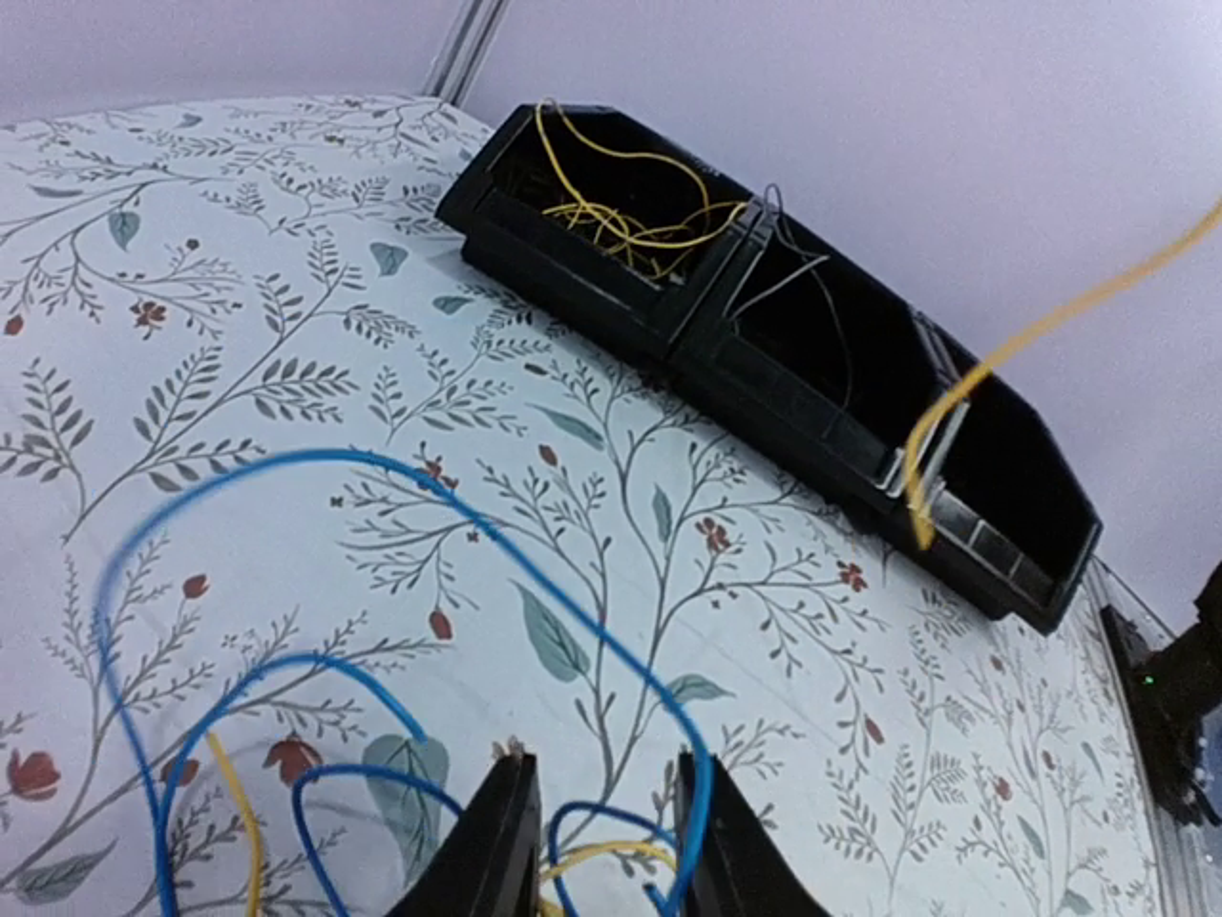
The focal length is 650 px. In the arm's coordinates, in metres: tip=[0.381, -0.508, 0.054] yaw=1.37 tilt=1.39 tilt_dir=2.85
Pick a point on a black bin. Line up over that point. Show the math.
Black bin: at (634, 314)
Spot straight below the gripper: (502, 854)
Error right in the image: about 0.019 m
Error up in the image: about 0.207 m
Image right, in the arm's axes = (cos(yaw), sin(yaw)) = (cos(1.37), sin(1.37)) = (0.199, 0.980)
Image up, in the arm's axes = (-sin(yaw), cos(yaw)) = (-0.980, 0.199)
Move = error right * image right + error up * image up = 0.019 * (0.199, 0.980) + 0.207 * (-0.980, 0.199) = (-0.199, 0.060) m
Goal = tip + move = (0.381, -0.508) + (-0.199, 0.060) = (0.182, -0.448) m
Distance to move = sqrt((-0.199)^2 + 0.060^2) = 0.208 m
Lined up to begin with (within 0.02 m)? 0.208 >= 0.02, so no
